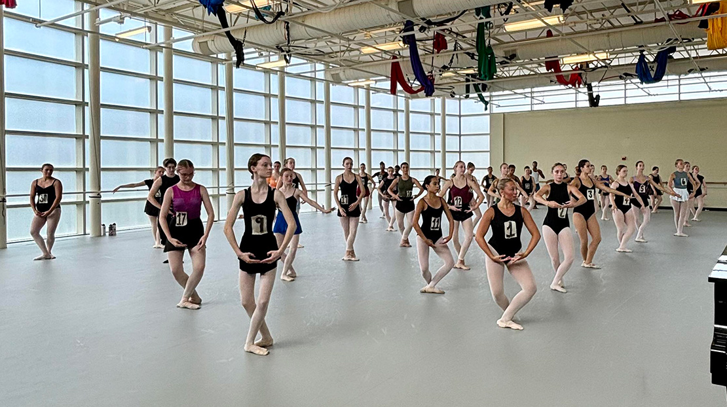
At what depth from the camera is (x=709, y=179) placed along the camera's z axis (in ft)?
77.7

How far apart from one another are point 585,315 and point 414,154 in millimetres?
22641

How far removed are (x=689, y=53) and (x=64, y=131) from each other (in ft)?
58.3

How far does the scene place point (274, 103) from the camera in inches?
830

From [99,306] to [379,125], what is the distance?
20884 millimetres

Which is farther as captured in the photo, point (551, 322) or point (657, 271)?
point (657, 271)

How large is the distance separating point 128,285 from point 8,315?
1.77 meters

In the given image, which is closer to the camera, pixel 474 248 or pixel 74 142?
pixel 474 248

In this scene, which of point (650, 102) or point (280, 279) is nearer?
point (280, 279)

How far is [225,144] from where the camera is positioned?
62.2 ft

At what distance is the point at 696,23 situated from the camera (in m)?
14.1

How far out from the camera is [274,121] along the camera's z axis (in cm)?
2103

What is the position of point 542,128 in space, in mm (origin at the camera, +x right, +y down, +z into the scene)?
(9055, -3791, 28078)

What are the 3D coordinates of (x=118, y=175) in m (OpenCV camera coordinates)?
(-7.07, -0.80, 16.02)

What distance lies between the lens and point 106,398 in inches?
147

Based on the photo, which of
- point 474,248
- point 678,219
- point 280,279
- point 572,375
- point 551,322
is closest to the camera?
point 572,375

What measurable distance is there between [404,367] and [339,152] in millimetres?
20175

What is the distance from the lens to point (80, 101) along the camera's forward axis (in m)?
14.8

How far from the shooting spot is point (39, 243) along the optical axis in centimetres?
1009

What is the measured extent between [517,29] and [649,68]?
656 centimetres

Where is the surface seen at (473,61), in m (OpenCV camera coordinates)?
(3.57, -4.62, 18.09)

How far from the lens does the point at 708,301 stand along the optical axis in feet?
21.2

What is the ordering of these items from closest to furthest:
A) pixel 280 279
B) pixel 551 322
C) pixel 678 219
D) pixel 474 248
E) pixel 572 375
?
pixel 572 375, pixel 551 322, pixel 280 279, pixel 474 248, pixel 678 219
